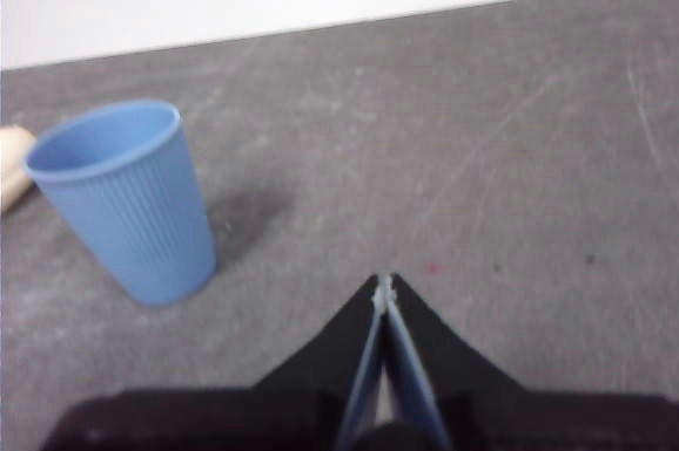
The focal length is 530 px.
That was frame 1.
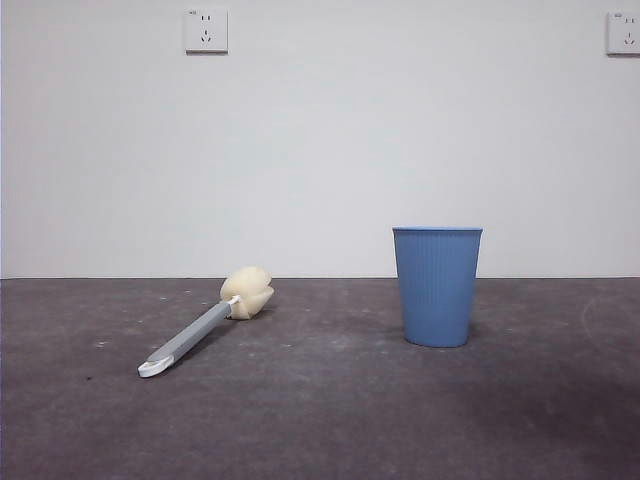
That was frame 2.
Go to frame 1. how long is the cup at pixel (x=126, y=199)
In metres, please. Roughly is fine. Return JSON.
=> {"result_m": 0.12}
